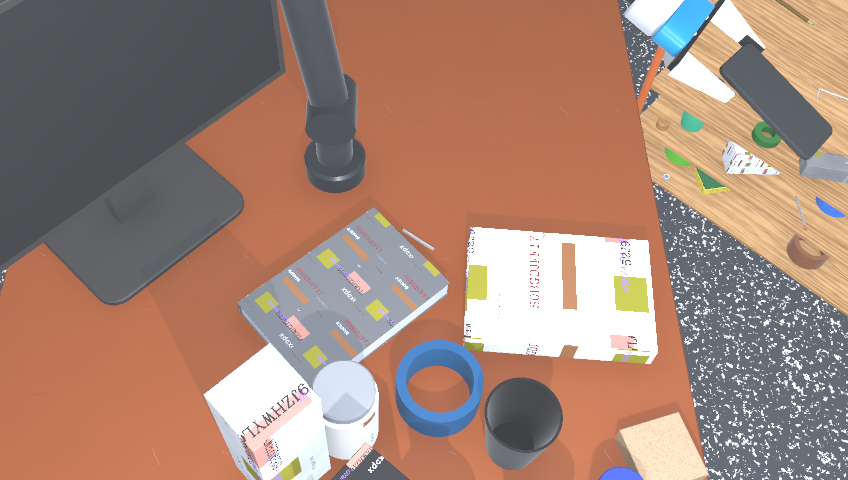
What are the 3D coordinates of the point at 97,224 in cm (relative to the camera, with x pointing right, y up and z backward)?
(-41.2, 2.0, -108.4)

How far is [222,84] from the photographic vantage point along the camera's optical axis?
3.447ft

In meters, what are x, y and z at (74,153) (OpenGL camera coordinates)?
(-0.379, 0.094, -0.932)

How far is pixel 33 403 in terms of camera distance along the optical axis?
96.8cm

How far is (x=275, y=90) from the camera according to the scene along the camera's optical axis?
1.226 meters

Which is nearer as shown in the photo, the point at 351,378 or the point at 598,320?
the point at 351,378

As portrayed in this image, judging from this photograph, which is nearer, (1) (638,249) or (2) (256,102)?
(1) (638,249)

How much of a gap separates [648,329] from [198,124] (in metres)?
0.600

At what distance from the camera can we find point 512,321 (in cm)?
101.3

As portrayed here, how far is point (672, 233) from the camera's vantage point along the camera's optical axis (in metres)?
2.221

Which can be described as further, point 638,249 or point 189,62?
point 638,249

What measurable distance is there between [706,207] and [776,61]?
0.449m

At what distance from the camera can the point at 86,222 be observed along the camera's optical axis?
3.559 feet

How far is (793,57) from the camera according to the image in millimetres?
1760

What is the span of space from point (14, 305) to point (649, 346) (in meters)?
0.756

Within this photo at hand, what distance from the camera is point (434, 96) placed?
1234 mm

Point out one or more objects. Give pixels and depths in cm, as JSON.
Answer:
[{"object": "box", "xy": [271, 420], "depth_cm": 75.1}, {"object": "monitor", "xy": [118, 121], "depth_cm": 95.3}]

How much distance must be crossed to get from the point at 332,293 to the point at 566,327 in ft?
0.919
